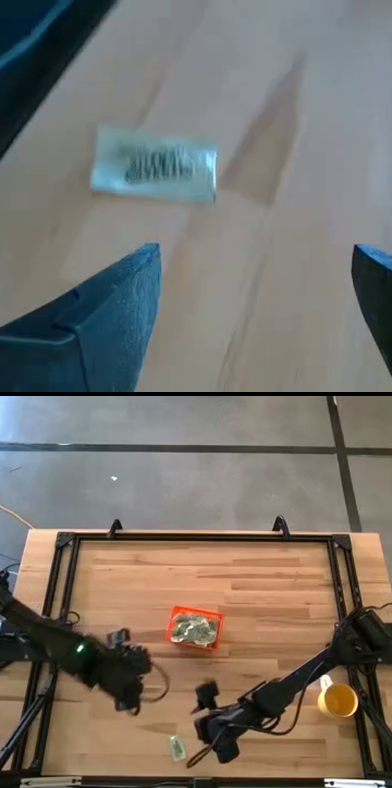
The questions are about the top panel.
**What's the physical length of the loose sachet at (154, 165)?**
6.3 centimetres

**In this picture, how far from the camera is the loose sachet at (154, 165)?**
18.1 centimetres

